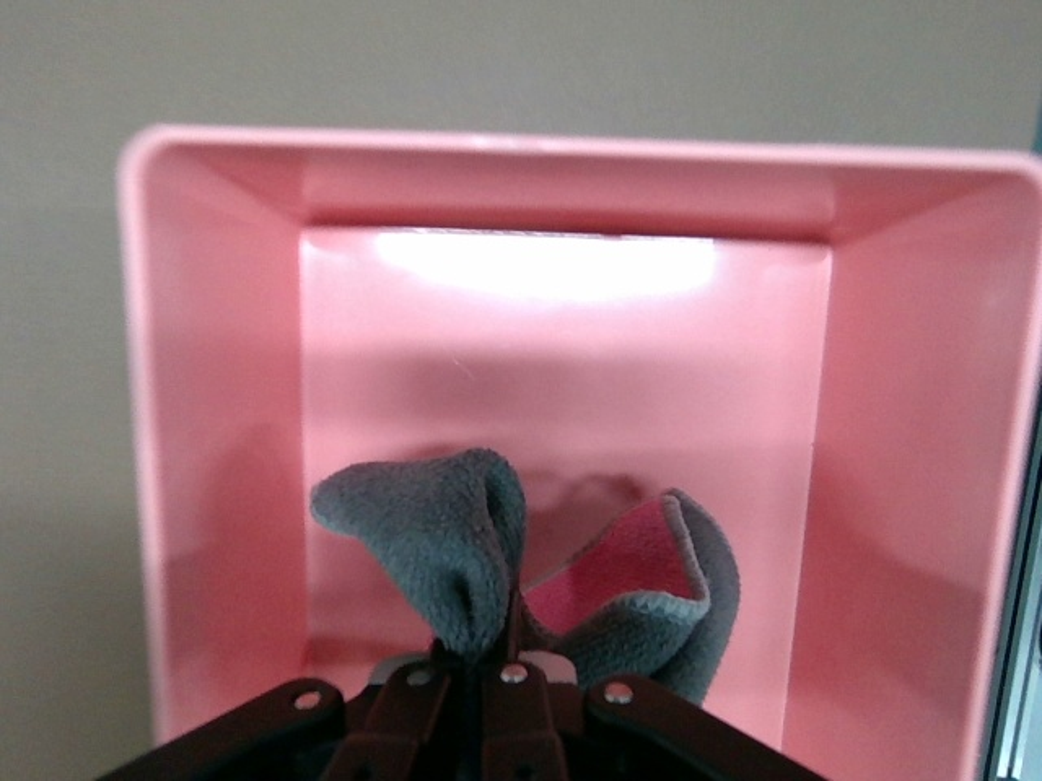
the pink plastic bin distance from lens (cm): 26.0
